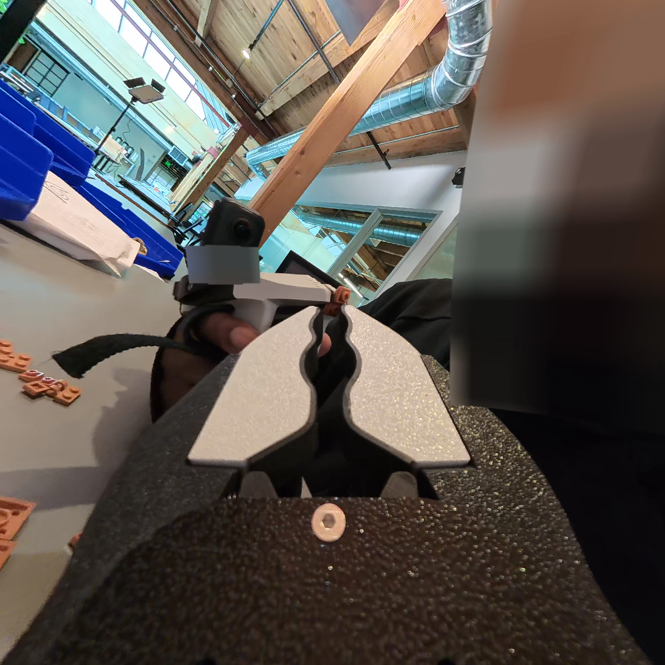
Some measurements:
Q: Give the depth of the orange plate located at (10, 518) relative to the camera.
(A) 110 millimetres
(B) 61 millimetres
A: A
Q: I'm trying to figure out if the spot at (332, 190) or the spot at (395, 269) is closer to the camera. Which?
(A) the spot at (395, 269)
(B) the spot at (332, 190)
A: A
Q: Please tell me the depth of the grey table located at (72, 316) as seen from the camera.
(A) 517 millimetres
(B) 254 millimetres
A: B
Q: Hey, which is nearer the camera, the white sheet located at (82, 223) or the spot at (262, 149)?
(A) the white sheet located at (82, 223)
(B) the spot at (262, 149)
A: A
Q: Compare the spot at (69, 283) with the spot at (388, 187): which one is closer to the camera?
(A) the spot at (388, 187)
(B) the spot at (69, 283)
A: B
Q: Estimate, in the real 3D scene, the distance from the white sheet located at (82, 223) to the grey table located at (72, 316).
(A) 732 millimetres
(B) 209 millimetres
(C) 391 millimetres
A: B
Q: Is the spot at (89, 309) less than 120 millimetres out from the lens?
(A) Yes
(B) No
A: B
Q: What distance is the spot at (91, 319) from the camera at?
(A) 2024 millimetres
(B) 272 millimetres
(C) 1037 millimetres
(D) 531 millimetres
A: B
